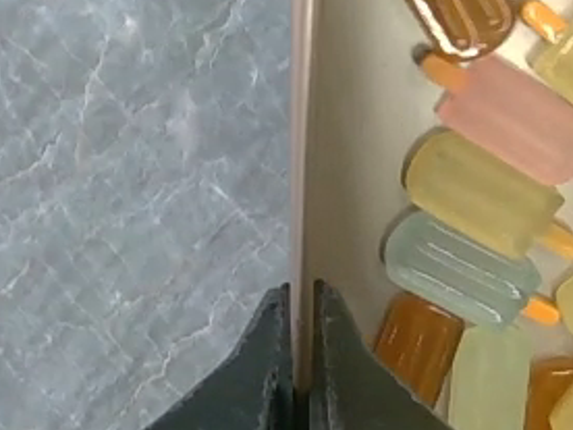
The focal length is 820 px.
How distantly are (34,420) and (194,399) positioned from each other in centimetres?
26.4

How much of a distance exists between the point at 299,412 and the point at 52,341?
0.256m

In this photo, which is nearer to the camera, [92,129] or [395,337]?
[395,337]

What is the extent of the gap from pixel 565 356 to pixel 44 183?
0.231m

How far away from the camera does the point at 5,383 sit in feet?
1.121

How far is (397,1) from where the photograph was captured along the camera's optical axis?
0.151 metres

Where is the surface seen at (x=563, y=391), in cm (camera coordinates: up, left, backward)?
(-3.6, -5.7, -16.5)

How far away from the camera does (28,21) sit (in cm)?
33.4

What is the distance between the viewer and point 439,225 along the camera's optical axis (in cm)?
16.0

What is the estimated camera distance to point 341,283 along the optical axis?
0.166 metres

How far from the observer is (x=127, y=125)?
0.313 m

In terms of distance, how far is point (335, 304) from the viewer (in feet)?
0.448

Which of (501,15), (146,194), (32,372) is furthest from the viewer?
(32,372)

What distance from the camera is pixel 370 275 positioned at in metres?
0.165

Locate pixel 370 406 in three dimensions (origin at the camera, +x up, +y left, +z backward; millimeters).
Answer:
(-22, -10, -92)

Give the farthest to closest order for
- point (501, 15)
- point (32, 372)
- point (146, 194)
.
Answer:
1. point (32, 372)
2. point (146, 194)
3. point (501, 15)

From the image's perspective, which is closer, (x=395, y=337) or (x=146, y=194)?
(x=395, y=337)

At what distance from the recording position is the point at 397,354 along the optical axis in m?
0.165

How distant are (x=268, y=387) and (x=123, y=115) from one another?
0.231 m

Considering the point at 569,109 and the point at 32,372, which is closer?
the point at 569,109

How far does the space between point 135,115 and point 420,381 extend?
0.183 metres

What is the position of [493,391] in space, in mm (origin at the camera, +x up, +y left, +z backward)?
(-36, -42, -165)

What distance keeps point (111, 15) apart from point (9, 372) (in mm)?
152
